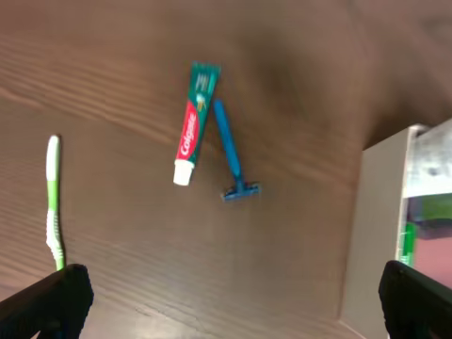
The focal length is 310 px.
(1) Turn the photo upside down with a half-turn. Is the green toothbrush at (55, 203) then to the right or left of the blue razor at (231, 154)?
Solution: right
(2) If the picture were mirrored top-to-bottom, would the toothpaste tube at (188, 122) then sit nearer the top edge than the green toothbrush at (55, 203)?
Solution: no
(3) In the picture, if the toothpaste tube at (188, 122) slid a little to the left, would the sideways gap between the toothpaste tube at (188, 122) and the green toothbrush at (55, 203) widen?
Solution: no
